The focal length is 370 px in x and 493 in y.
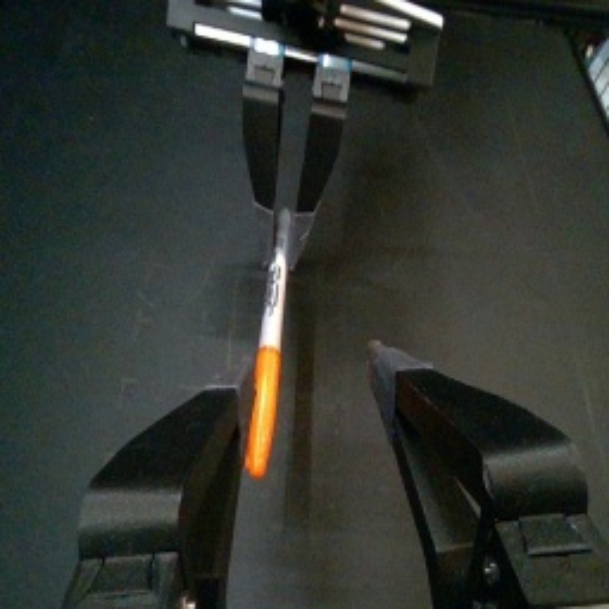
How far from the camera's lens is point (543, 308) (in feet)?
1.045

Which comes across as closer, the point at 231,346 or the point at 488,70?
the point at 231,346

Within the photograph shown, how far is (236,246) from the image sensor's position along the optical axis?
32.3 cm

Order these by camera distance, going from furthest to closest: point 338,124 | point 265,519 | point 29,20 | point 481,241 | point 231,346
point 29,20 > point 481,241 > point 231,346 > point 265,519 > point 338,124

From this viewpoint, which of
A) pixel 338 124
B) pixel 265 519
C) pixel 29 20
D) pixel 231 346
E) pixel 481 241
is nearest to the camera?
pixel 338 124

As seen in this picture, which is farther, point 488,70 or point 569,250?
point 488,70

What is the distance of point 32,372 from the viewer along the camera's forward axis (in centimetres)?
27.2

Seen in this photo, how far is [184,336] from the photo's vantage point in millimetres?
289

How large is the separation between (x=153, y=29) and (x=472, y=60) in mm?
381

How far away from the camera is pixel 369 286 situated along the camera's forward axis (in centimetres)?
31.6

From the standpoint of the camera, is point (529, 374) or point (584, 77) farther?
point (584, 77)

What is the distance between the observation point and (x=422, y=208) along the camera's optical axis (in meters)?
0.352

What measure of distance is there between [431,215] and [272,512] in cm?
24.3

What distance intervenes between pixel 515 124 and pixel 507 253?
0.140m

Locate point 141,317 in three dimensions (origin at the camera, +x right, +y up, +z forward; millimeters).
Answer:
(-128, -5, 293)

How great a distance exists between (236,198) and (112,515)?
30.1cm

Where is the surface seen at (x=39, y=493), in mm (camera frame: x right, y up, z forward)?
(-174, -91, 242)

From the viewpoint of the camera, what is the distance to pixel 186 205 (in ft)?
1.106

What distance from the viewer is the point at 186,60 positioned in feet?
1.359

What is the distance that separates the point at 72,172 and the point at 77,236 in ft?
0.196

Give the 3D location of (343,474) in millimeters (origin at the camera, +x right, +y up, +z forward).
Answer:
(28, -86, 257)

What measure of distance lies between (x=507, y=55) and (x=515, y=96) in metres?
0.058

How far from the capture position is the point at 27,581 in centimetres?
22.4
